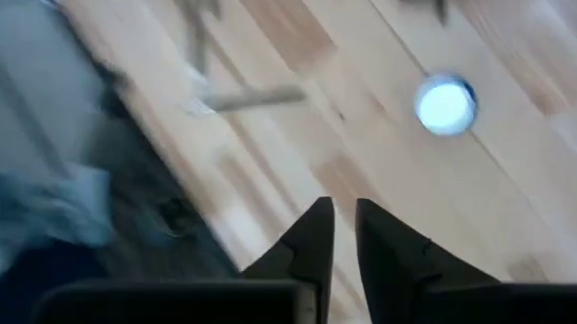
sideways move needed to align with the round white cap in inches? Should be 2.2 inches right.
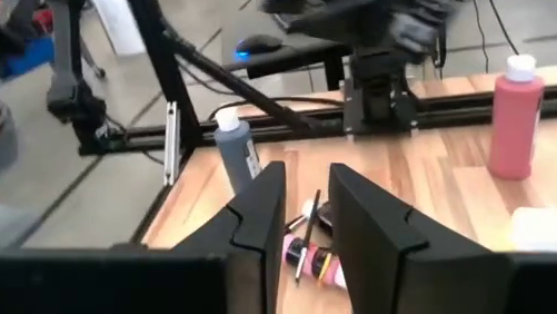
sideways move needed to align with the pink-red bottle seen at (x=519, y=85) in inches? Should be 11.0 inches right.
